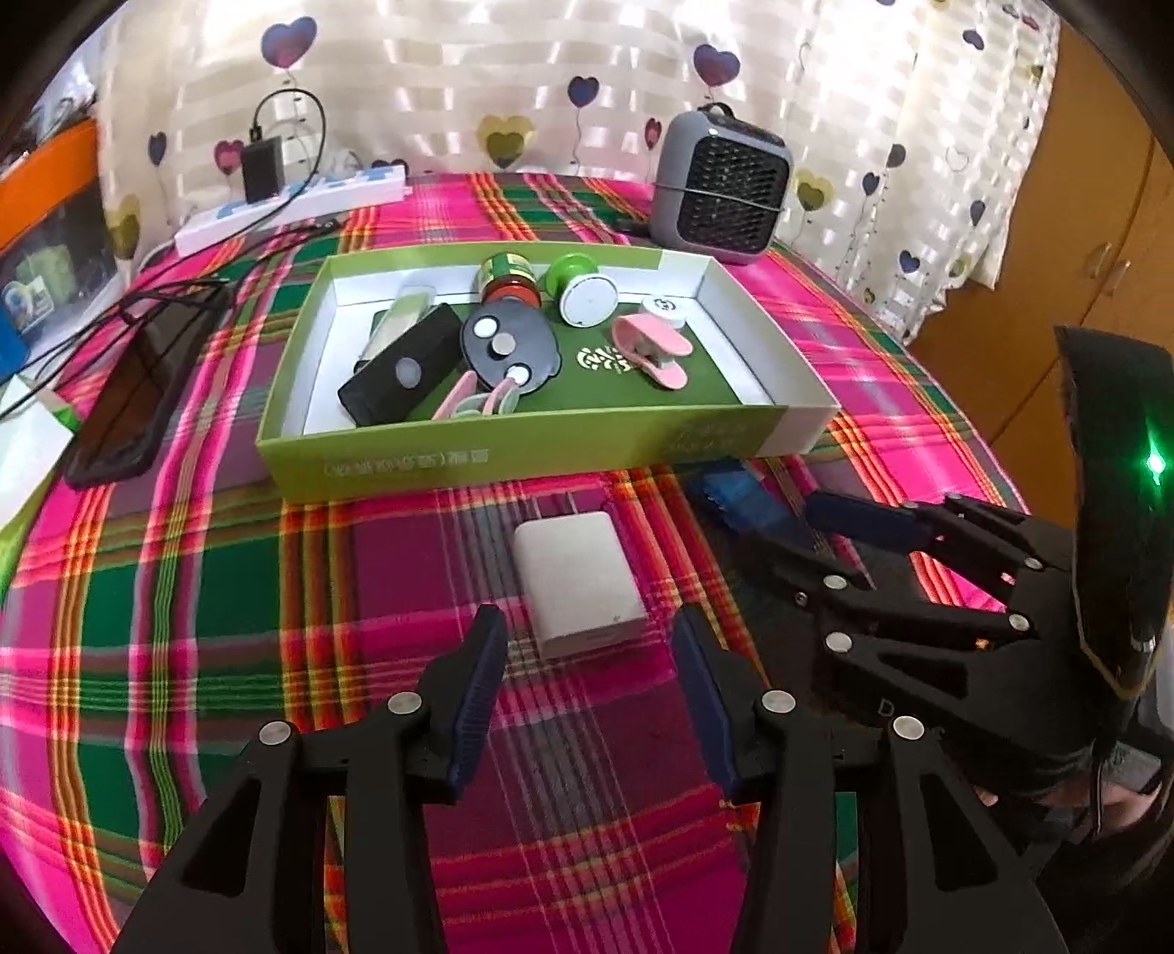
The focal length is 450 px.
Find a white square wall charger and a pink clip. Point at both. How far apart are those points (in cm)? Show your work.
White square wall charger: at (580, 591), depth ≈ 13.0 cm
Pink clip: at (646, 339), depth ≈ 20.9 cm
Offset across the image ≈ 10.9 cm
Depth offset = 20.9 − 13.0 = 7.9 cm
Total distance = √(offset across the image² + depth offset²) = √(10.9² + 7.9²) = 13.5 cm
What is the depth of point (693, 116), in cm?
24.4
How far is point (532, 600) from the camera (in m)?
0.13
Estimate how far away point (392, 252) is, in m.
0.20
